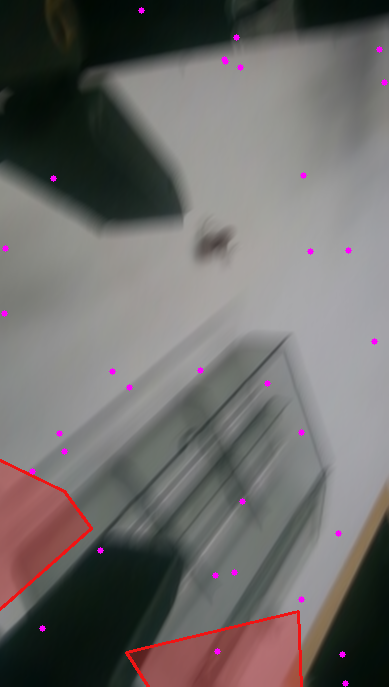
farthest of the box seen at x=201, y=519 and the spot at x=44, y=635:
the box seen at x=201, y=519
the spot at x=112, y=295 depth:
18.9 cm
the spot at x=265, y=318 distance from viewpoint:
27.5 cm
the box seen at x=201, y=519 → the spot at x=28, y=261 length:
19.6 cm
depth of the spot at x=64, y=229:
16.9 cm
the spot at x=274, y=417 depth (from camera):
26.1 cm
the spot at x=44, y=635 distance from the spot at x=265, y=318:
23.6 cm
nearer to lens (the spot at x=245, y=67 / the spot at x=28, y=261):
the spot at x=28, y=261
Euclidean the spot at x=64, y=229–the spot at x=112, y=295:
4.0 cm
